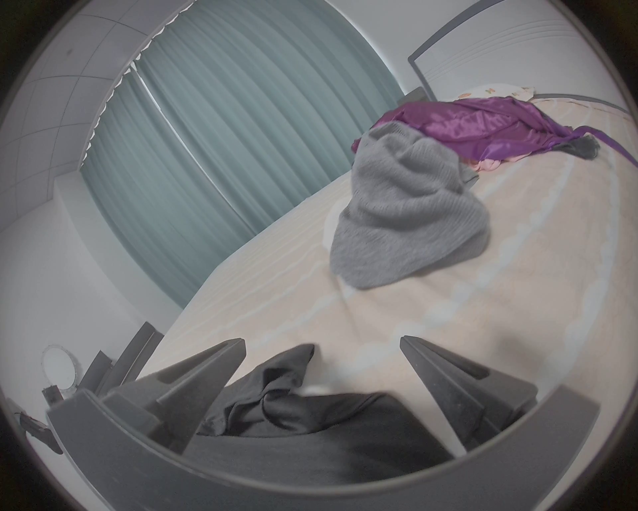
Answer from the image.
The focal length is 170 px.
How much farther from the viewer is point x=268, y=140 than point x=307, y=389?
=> 1.010 m
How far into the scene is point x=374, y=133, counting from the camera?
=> 0.164 m
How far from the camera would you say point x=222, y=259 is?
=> 1.590 m
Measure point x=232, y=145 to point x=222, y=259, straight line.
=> 1.056 m
